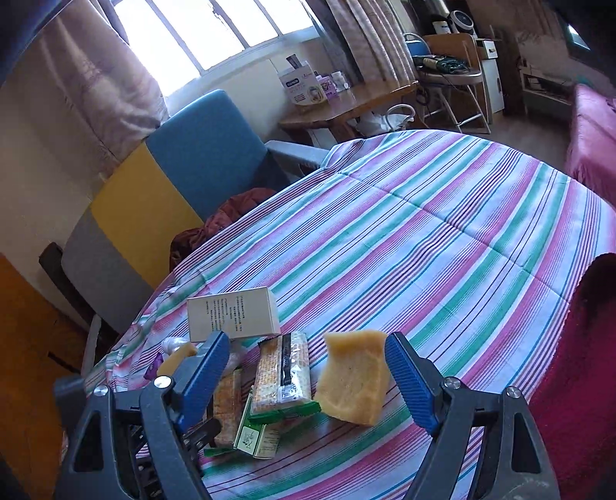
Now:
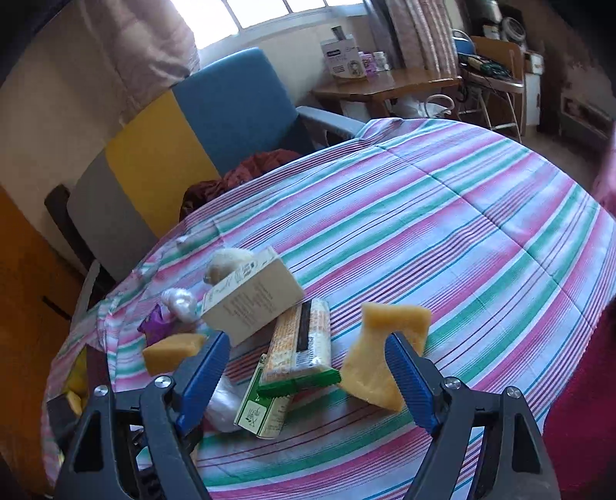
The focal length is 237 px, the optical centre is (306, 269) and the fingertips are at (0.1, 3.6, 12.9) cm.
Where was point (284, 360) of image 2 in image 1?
[271, 393]
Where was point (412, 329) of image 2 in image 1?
[370, 350]
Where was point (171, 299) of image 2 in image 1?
[170, 347]
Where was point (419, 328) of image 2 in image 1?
[375, 349]
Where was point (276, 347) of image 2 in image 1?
[262, 379]
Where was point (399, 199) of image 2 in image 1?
[364, 223]
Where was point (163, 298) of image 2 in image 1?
[163, 347]
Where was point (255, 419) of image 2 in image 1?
[250, 442]
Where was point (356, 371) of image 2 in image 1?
[327, 394]
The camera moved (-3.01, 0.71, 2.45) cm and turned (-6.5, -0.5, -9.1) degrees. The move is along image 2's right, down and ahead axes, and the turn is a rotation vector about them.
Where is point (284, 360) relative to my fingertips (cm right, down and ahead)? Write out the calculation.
In image 1: (271, 393)
Lens distortion: too large to triangulate
Depth by eye ≈ 16.2 cm
Right of the camera ≈ -1.6 cm
Down from the camera ≈ 6.6 cm
Offset = (right, down, depth) - fingertips = (-1.6, 6.6, 16.2) - (0.1, 3.6, 12.9) = (-1.7, 3.0, 3.3) cm
Between the fingers? no
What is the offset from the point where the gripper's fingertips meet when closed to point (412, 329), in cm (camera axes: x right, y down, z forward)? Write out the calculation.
In image 1: (370, 350)
Lens distortion: too large to triangulate
Depth by eye ≈ 14.2 cm
Right of the camera ≈ 7.0 cm
Down from the camera ≈ 4.0 cm
Offset = (right, down, depth) - fingertips = (7.0, 4.0, 14.2) - (0.1, 3.6, 12.9) = (6.9, 0.4, 1.3) cm
Between the fingers? no
